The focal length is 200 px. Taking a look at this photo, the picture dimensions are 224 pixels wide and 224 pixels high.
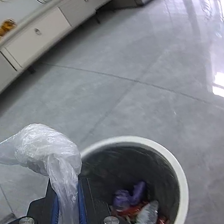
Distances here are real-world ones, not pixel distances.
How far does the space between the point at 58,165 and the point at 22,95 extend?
1.375 m

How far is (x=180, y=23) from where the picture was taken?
121.1 cm

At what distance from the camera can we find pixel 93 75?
112.2 centimetres

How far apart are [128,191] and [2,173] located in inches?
27.60

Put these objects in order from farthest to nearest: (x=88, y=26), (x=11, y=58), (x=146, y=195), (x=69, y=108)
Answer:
(x=88, y=26) → (x=11, y=58) → (x=69, y=108) → (x=146, y=195)

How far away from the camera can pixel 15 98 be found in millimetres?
1366

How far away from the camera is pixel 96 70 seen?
1.154m

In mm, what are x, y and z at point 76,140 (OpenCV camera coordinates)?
(-147, 120, 809)

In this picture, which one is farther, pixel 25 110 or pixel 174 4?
pixel 174 4

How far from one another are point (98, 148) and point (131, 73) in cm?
68.5

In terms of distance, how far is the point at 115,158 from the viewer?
399mm

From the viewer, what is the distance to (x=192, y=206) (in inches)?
18.33

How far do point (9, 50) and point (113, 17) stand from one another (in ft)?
3.365

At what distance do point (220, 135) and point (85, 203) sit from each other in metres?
0.623

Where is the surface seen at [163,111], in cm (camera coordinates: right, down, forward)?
(20.1, -0.4, 74.8)

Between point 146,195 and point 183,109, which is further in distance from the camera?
point 183,109

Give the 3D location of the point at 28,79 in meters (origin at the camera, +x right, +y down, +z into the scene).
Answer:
(-0.683, -0.288, 1.510)

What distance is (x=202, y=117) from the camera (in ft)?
2.164

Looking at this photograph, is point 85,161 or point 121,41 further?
point 121,41

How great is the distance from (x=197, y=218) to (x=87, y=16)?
171.7cm

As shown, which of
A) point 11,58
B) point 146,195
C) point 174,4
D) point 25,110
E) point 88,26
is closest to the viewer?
point 146,195

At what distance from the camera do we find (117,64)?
44.08 inches

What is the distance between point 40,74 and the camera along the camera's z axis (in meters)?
1.468
